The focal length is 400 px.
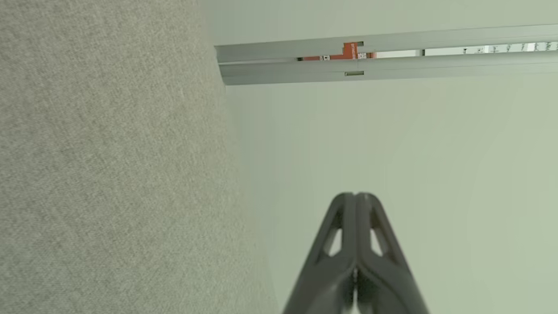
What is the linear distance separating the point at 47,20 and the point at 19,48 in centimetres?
2.2

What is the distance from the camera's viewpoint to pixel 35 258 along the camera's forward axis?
179 mm

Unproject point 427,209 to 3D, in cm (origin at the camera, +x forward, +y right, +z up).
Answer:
(81.2, 32.2, -11.4)

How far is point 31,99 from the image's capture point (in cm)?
18.3

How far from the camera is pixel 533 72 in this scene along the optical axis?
630 millimetres

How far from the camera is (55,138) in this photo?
0.193 metres

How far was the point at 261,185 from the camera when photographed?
87.6 cm

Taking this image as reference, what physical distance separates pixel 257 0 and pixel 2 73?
0.575 m

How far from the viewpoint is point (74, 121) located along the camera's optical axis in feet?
0.669

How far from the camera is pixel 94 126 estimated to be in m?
0.217

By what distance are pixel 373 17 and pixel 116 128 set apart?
1.782ft

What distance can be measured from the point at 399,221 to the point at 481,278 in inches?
10.48

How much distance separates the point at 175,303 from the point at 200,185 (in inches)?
3.75

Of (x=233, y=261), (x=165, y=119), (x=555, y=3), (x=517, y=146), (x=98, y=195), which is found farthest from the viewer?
(x=517, y=146)

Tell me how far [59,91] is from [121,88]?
0.046 m

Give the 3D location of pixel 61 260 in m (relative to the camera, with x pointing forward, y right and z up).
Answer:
(0.191, -0.098, -0.048)

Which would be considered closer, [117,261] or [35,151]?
[35,151]

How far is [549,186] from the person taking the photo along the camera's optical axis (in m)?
0.723

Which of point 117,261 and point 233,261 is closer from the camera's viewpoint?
point 117,261

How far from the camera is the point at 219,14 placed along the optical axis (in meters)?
0.717

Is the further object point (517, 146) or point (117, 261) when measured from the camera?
point (517, 146)

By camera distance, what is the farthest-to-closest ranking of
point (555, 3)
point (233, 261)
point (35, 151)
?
point (555, 3), point (233, 261), point (35, 151)

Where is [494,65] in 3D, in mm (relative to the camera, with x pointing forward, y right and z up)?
(643, 372, 161)
